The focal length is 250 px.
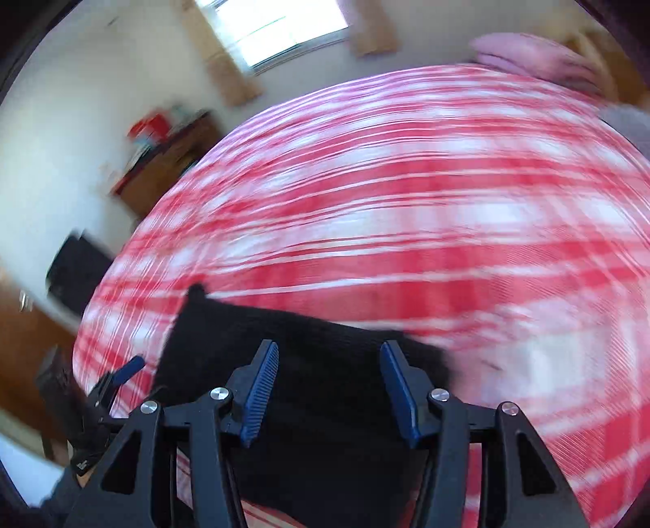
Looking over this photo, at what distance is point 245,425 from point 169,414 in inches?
1.14

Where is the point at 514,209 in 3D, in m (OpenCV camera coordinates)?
(0.200, -0.075, 0.205)

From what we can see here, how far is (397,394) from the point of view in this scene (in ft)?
0.280

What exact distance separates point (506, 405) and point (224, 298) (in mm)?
304

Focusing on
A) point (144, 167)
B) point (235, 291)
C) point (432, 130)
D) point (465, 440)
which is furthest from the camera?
point (144, 167)

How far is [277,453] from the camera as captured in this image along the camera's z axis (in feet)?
0.475

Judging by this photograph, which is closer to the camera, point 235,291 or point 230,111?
point 235,291

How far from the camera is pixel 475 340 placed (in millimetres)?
149

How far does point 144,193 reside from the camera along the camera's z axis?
1.549m

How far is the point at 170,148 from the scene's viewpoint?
5.430 feet

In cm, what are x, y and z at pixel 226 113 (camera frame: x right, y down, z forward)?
(-104.0, -171.3, 200.1)

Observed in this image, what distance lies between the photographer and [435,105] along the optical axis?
17.32 inches

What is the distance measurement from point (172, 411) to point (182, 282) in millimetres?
348

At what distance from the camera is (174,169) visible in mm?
1741

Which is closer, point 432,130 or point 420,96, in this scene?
point 432,130

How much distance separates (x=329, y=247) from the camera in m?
0.272

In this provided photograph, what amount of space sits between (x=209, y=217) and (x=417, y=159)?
40.1 centimetres

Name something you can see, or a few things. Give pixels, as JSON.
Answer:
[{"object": "pants", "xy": [309, 390]}, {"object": "dark chair", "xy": [73, 272]}]
